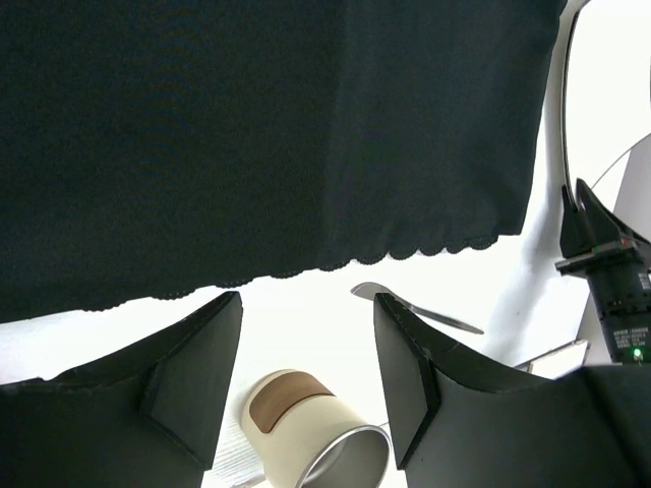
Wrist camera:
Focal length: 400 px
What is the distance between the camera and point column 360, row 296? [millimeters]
320 millimeters.

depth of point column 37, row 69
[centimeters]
16.6 centimeters.

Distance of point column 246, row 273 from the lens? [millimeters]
251 millimeters.

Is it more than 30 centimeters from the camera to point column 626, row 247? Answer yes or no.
Yes.

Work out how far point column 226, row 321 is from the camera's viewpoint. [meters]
0.125 meters.

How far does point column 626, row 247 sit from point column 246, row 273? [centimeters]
39.3 centimeters.

